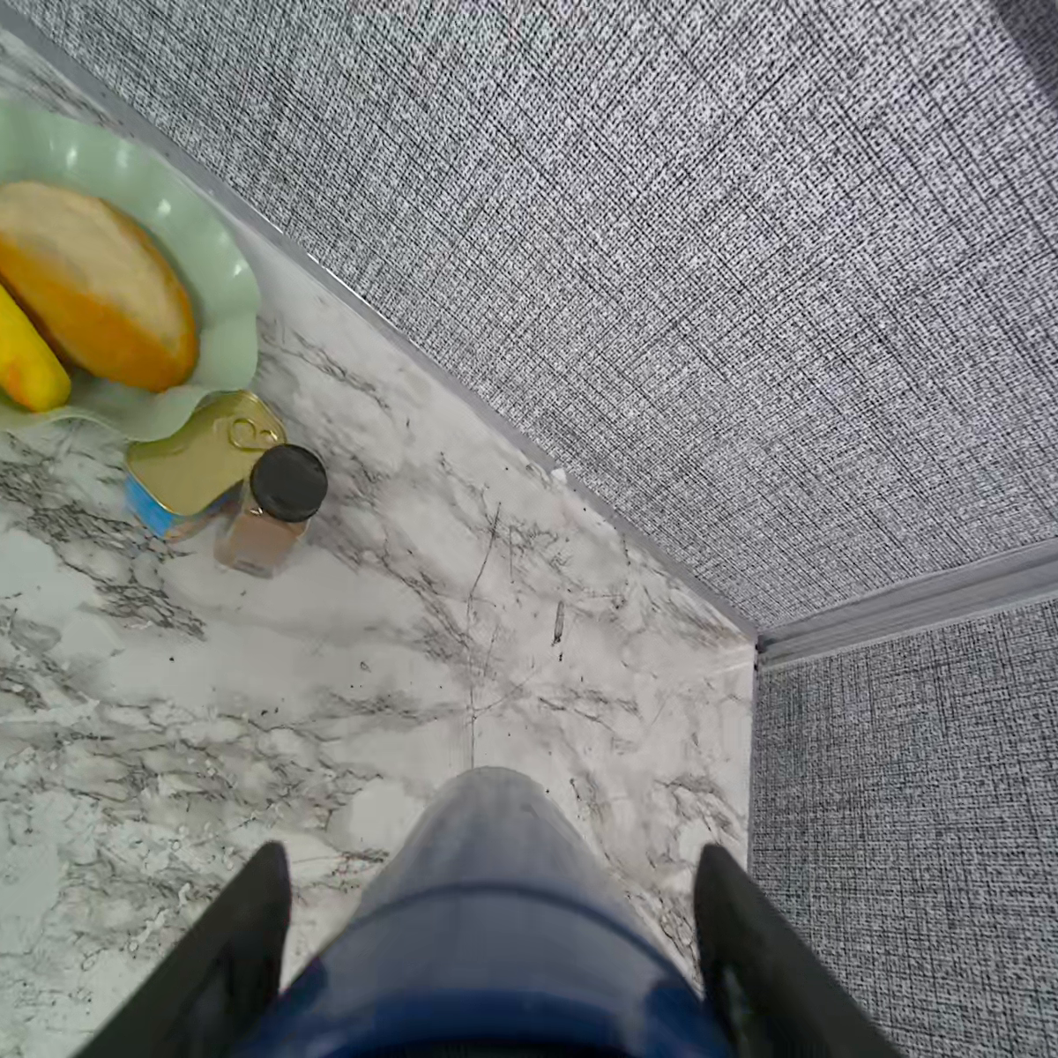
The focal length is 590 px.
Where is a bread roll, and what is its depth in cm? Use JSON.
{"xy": [80, 285], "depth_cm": 35.5}
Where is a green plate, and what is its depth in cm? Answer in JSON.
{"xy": [201, 239], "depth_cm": 42.9}
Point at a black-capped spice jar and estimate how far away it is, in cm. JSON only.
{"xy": [275, 513], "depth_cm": 34.0}
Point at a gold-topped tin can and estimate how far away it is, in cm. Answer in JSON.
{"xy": [201, 458], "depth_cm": 37.6}
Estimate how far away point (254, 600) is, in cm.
40.2
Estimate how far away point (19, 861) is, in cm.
30.0
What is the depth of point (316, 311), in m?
0.507
